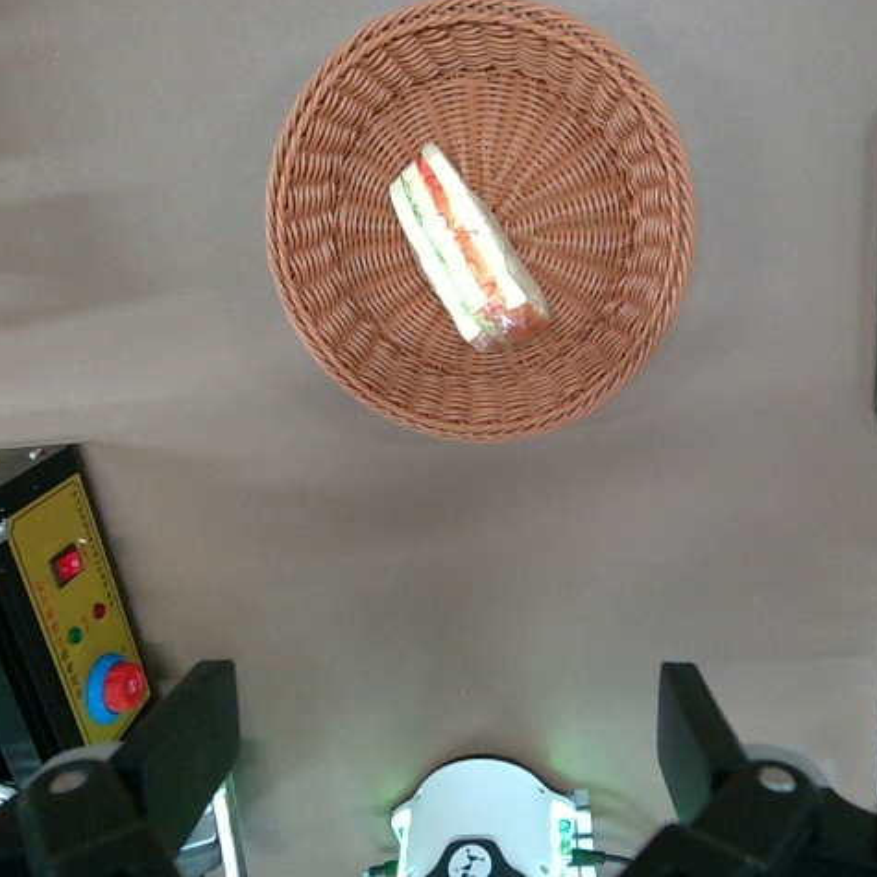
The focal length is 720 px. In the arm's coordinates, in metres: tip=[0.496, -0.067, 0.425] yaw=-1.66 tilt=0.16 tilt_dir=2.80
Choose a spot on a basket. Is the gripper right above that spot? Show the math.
Basket: at (593, 156)
Where the gripper would land: (509, 343)
Offset right in the picture ~ 0.061 m
Offset up in the picture ~ 0.135 m
Picture right, in the arm's axes = (cos(yaw), sin(yaw)) = (cos(-1.66), sin(-1.66)) = (-0.089, -0.996)
Picture up, in the arm's axes = (-sin(yaw), cos(yaw)) = (0.996, -0.089)
Move = offset right * picture right + offset up * picture up = 0.061 * (-0.089, -0.996) + 0.135 * (0.996, -0.089) = (0.129, -0.073) m
Target = tip + move = (0.496, -0.067) + (0.129, -0.073) = (0.625, -0.140) m
Length of the move = sqrt(0.129**2 + (-0.073)**2) = 0.148 m
Lined up (within 0.02 m)? 0.148 >= 0.02, so no
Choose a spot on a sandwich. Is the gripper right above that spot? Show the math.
Sandwich: at (469, 248)
Where the gripper would land: (509, 343)
Offset right in the picture ~ -0.021 m
Offset up in the picture ~ 0.076 m
Picture right, in the arm's axes = (cos(yaw), sin(yaw)) = (cos(-1.66), sin(-1.66)) = (-0.089, -0.996)
Picture up, in the arm's axes = (-sin(yaw), cos(yaw)) = (0.996, -0.089)
Move = offset right * picture right + offset up * picture up = -0.021 * (-0.089, -0.996) + 0.076 * (0.996, -0.089) = (0.078, 0.014) m
Target = tip + move = (0.496, -0.067) + (0.078, 0.014) = (0.574, -0.053) m
Length of the move = sqrt(0.078**2 + 0.014**2) = 0.079 m
Lined up (within 0.02 m)? 0.079 >= 0.02, so no
